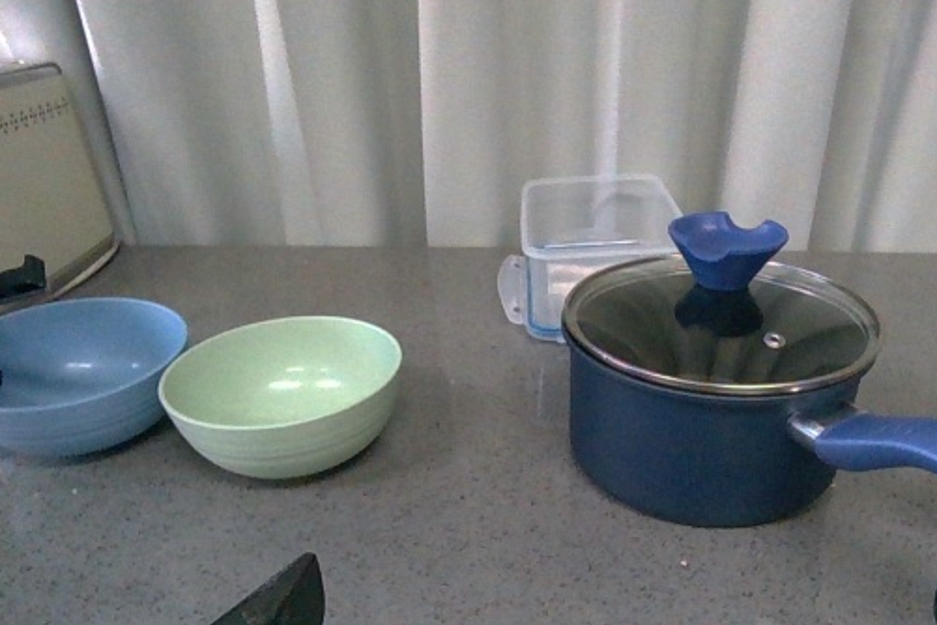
the green bowl @ [283, 392] width, estimated	0.126m
the blue bowl @ [62, 373] distance to camera	0.499m
the green bowl @ [283, 392] camera depth	0.488m
